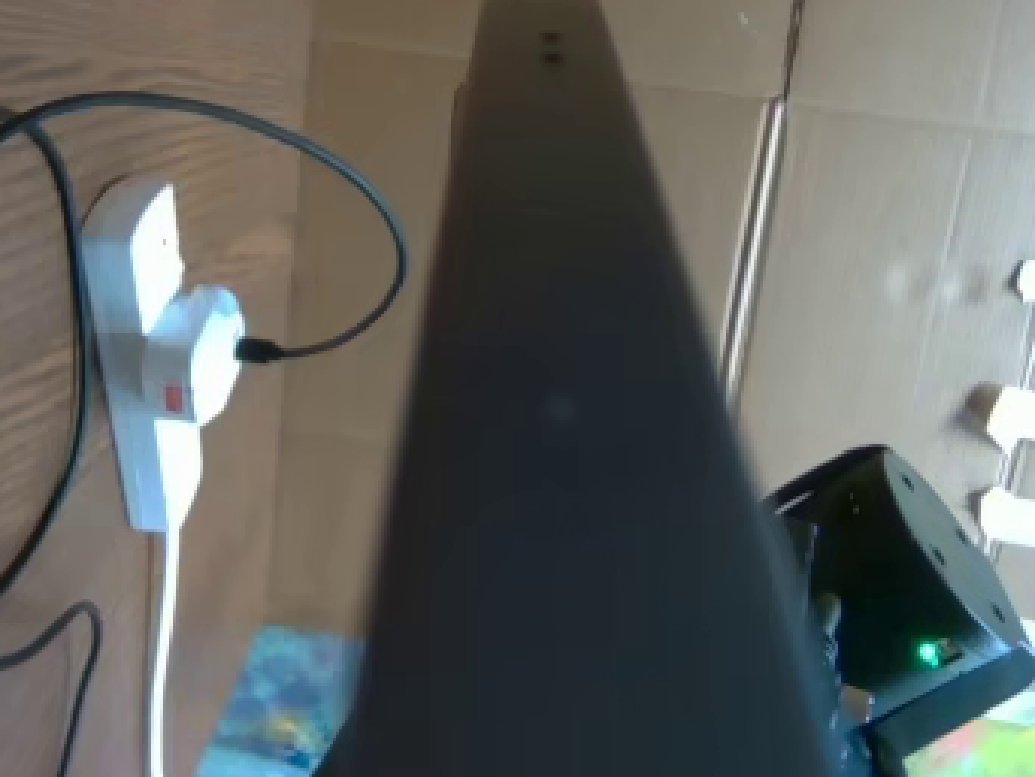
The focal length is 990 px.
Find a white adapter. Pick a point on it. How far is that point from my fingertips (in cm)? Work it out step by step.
Where the fingertips would meet: pixel (519, 645), depth: about 9.5 cm
White adapter: pixel (167, 328), depth: about 47.0 cm
Forward = object depth - fingertip depth = 47.0 - 9.5 = 37.5 cm
Right of the fingertips: about -17.2 cm
Down from the fingertips: about -1.9 cm
Straight-line distance = sqrt(forward^2 + right^2 + down^2) = sqrt(37.5^2 + (-17.2)^2 + (-1.9)^2) = 41.3 cm
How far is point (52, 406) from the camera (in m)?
0.424
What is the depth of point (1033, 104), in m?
0.947
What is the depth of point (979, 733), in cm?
109.5
